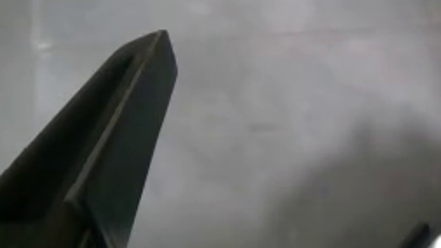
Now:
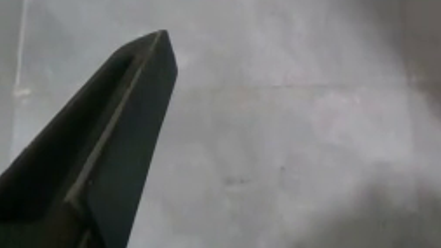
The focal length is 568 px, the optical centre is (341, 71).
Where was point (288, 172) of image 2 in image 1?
[312, 117]
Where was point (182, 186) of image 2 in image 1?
[207, 134]
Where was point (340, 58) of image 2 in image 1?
[360, 2]
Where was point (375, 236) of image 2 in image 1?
[400, 178]
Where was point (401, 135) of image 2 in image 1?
[424, 78]
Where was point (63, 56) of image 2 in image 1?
[79, 7]
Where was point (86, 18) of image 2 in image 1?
out of view
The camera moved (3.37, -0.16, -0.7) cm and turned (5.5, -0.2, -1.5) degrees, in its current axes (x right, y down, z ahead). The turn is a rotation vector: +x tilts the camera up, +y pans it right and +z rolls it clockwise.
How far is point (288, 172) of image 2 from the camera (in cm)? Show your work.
Same point in image 1: (312, 117)
Lens distortion: small
Corrected for the turn = (312, 117) rotated by (-5.5, 0.2, 1.5) degrees = (312, 172)
Disparity in x = 312 - 288 = 24 px
Pixels from centre = 312 - 341 = -29 px
Depth = (focal length × move right - pixels from centre × move ahead) / disparity = (568 × 3.37 - (-29) × (-0.7)) / 24 = (1914.16 - 20.3) / 24 = 1893.86 / 24 = 78.9 cm
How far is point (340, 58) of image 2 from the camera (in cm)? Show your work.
Same point in image 1: (360, 2)
Lens distortion: small
Corrected for the turn = (360, 2) rotated by (-5.5, 0.2, 1.5) degrees = (363, 57)
Disparity in x = 363 - 340 = 23 px
Pixels from centre = 363 - 341 = 22 px
Depth = (focal length × move right - pixels from centre × move ahead) / disparity = (568 × 3.37 - 22 × (-0.7)) / 23 = (1914.16 - (-15.4)) / 23 = 1929.56 / 23 = 83.9 cm
